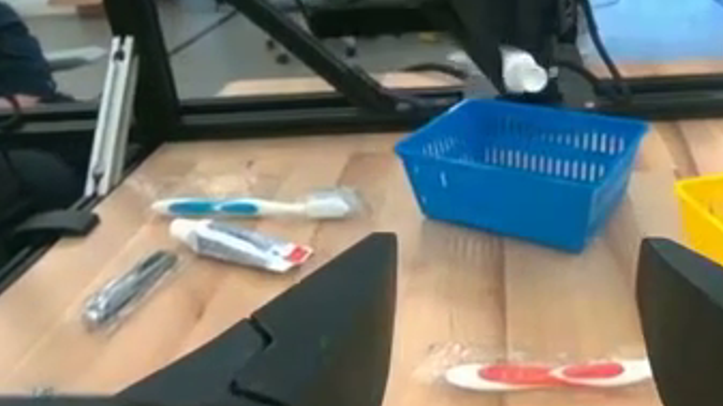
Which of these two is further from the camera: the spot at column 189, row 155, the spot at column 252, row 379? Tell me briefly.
That's the spot at column 189, row 155.
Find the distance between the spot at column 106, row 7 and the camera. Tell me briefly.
Around 25.4 inches.
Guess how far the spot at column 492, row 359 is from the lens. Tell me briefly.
About 14.7 inches from the camera.
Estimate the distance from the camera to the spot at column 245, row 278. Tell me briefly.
Close to 18.8 inches.
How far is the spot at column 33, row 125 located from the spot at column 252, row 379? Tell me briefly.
Roughly 29.7 inches.
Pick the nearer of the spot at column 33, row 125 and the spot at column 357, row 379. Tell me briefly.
The nearer one is the spot at column 357, row 379.
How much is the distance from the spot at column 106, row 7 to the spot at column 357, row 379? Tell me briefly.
About 25.0 inches apart.
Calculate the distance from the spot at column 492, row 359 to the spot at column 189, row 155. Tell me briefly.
15.8 inches or so.
